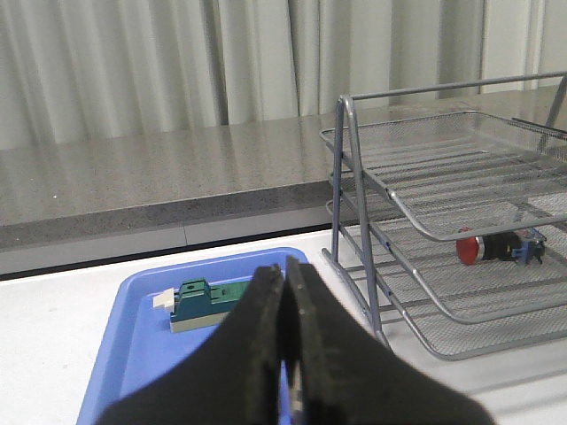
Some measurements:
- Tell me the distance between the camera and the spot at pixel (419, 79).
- Depth: 52.6 in.
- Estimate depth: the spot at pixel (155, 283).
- Looks like 24.6 in.
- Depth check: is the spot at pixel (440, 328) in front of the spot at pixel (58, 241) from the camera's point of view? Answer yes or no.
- yes
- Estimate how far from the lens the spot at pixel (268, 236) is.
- Its depth is about 30.5 in.
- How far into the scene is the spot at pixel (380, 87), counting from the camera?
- 51.7 in.
